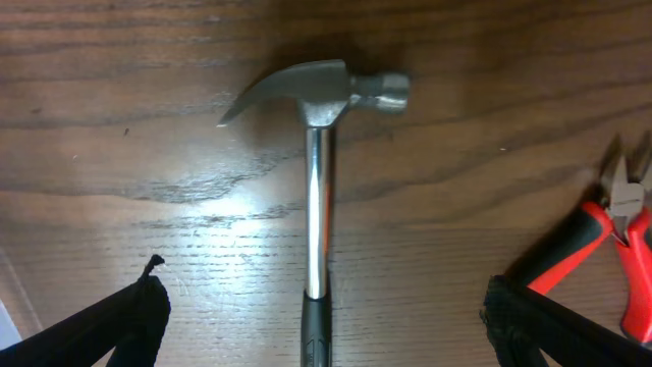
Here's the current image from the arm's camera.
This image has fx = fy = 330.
| camera range to the pliers at 601,234 | 14cm |
| the pliers at 601,234 left or right of hand | Right |
| gripper advance to level with the hammer at 318,184 | 5cm |
| EE vertical move in image to aim at the hammer at 318,184 | Up |
